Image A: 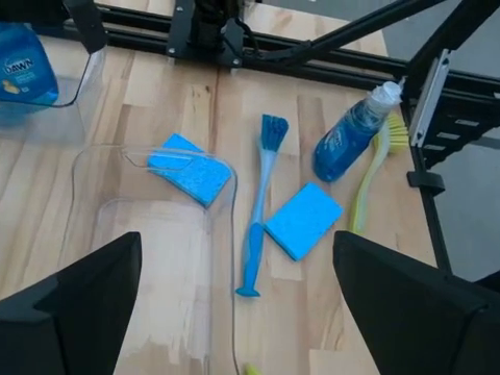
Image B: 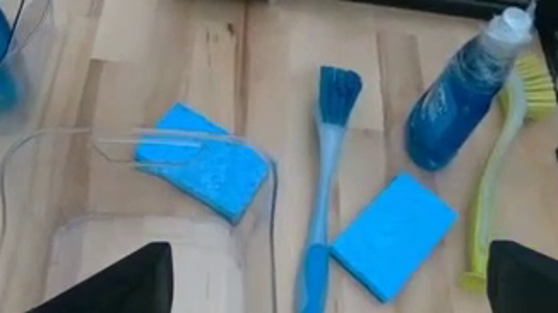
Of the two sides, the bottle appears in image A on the right.
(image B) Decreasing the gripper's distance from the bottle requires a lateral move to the right.
